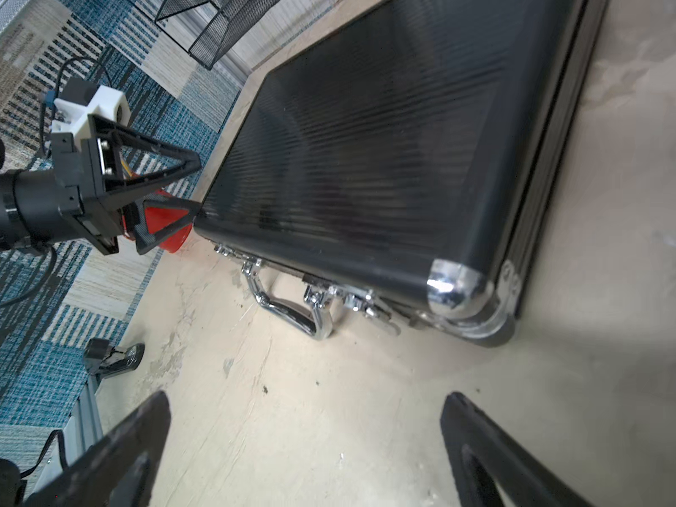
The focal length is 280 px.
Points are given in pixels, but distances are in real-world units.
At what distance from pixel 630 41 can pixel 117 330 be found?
785 millimetres

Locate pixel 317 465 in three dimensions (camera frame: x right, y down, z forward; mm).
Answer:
(-14, 120, 175)

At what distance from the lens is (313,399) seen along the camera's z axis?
196 millimetres

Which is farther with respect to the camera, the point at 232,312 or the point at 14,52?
the point at 14,52

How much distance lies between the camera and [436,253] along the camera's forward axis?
109 millimetres

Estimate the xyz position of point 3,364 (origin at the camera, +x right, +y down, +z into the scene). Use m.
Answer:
(-0.595, 0.184, 0.443)

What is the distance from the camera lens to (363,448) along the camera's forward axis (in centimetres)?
16.4

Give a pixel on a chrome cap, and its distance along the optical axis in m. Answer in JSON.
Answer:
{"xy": [454, 285], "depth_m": 0.101}

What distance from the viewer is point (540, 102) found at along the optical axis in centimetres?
11.7

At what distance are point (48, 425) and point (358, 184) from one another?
0.75 metres

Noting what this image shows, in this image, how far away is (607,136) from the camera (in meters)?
0.16

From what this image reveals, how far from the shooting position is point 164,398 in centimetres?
9.1

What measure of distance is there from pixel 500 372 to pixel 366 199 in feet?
0.32

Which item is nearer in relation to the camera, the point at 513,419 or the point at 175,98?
the point at 513,419

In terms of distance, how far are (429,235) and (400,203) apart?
0.073 ft

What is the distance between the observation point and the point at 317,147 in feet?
0.64

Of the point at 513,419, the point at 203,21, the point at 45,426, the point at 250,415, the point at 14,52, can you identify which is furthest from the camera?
the point at 203,21

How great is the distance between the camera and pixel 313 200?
0.17m
